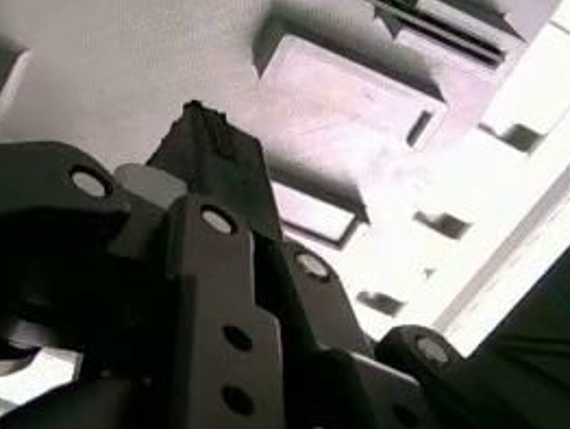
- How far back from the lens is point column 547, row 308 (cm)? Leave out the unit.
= 133.0
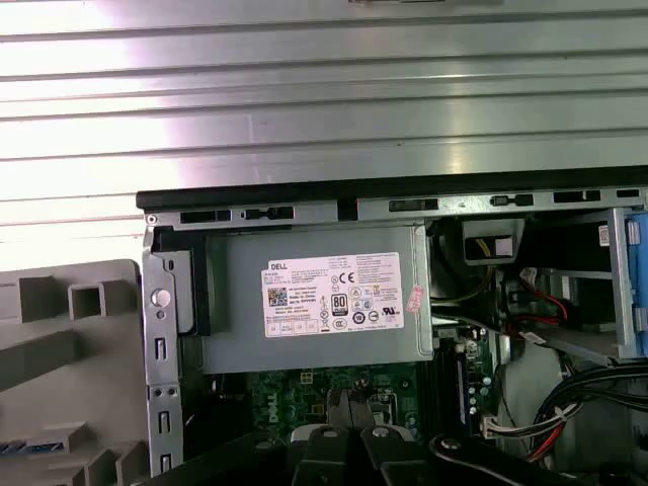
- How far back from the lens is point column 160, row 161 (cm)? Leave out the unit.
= 38.1
